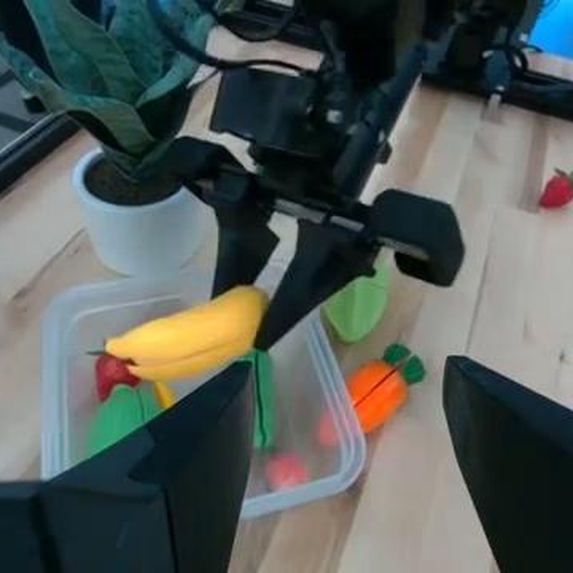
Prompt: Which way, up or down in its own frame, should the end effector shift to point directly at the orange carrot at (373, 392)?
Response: down

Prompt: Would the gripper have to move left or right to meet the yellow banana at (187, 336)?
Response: left

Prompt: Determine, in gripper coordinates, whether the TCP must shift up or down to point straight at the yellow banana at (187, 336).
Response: down

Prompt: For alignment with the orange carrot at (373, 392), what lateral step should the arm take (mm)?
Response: 38 millimetres right

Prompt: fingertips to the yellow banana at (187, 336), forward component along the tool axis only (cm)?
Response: 13.1 centimetres

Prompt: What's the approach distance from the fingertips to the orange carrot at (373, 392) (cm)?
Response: 20.6 centimetres

